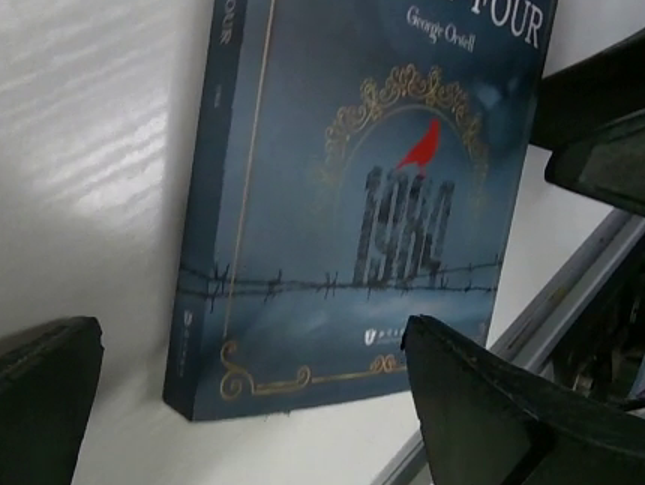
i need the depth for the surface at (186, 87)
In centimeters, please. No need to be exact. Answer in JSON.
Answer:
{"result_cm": 15}
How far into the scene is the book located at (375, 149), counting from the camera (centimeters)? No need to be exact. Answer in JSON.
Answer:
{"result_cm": 18}
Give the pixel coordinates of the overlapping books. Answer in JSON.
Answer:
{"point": null}
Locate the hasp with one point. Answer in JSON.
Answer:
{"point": null}
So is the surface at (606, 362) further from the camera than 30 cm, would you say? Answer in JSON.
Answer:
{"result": true}
